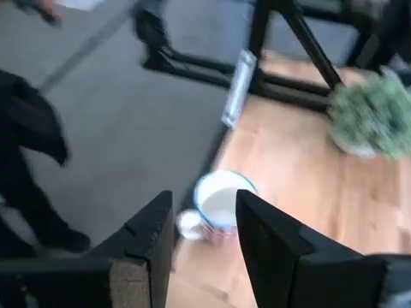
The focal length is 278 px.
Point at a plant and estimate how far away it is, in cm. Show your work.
Pixel: (377, 114)
Edges: (380, 75), (380, 154)
Apparent size = 154 - 75 = 79 px
True size ≈ 13.1 cm
Distance from the camera = focal length * true size / apparent size = 278 * 13.1 / 79 = 46.1 cm
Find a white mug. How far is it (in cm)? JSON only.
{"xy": [220, 205], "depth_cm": 37.6}
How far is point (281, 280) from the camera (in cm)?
6.8
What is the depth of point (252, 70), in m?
0.60
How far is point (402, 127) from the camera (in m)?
0.43
